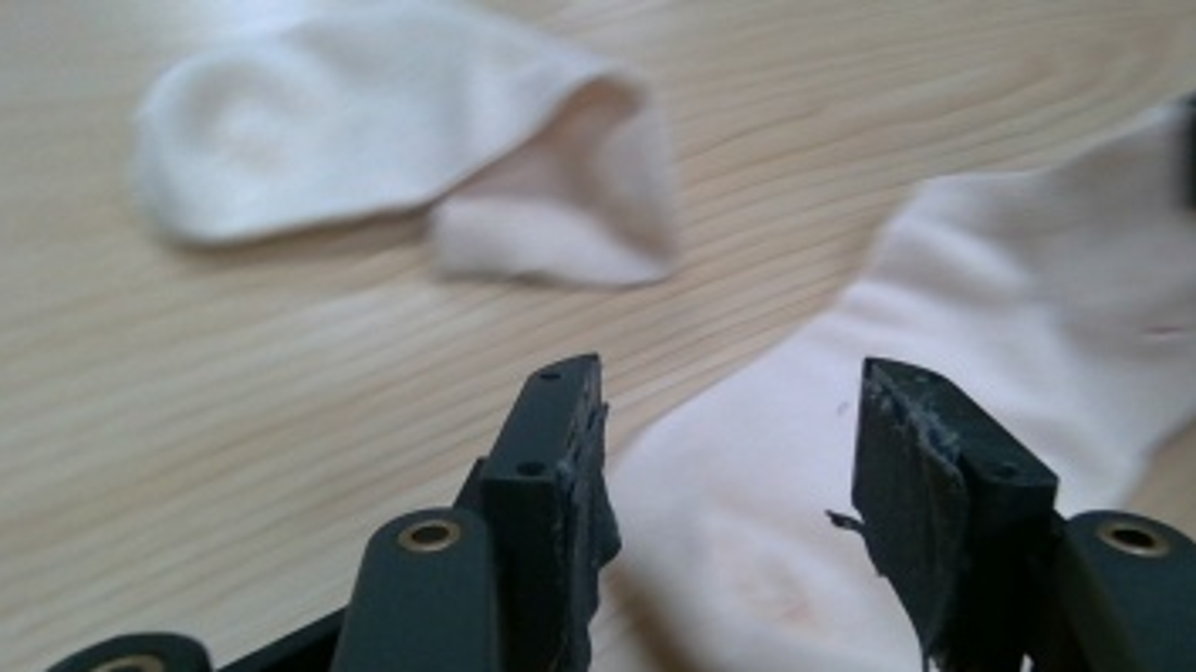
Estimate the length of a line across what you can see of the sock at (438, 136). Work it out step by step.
Real size ~ 12.4 cm
Opposite edges: (140, 114), (665, 153)
Size in pixels = sqrt((665 - 140)**2 + (153 - 114)**2) = 526 px
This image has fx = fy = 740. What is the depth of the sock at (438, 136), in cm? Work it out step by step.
Depth = focal length * real size / size in pixels = 740 * 12.4 / 526 = 17.4 cm
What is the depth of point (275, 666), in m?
0.068
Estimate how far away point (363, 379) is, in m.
0.157
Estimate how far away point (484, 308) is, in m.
0.175
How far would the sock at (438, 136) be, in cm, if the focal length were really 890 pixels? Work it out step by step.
Depth = focal length * real size / size in pixels = 890 * 12.4 / 526 = 21.0 cm
